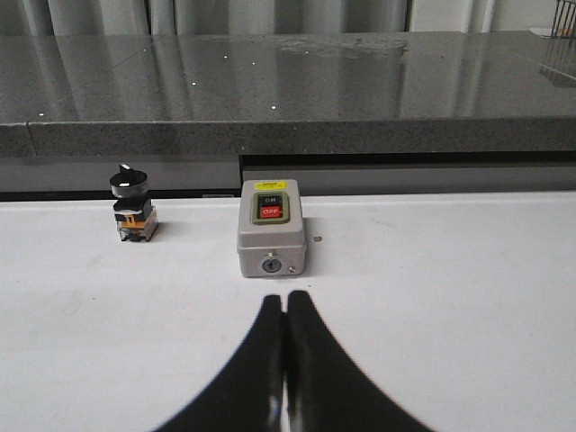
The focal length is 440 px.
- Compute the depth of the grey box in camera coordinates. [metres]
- 0.371 metres
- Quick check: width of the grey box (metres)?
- 0.056 metres
